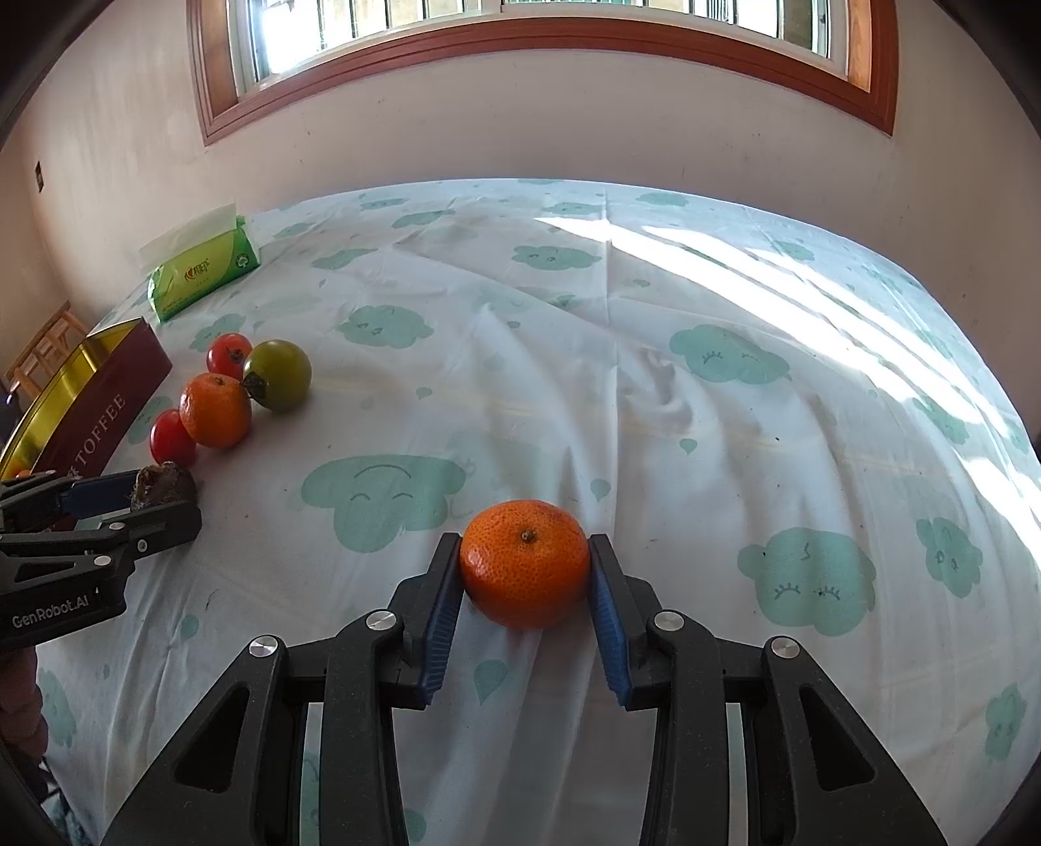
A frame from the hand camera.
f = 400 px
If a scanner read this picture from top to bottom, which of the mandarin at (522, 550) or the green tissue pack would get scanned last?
the mandarin
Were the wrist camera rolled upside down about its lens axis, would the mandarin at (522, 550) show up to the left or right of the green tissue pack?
left
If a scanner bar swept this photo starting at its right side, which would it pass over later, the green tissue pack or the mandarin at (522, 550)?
the green tissue pack
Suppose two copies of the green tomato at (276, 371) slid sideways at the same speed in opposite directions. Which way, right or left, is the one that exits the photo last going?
right
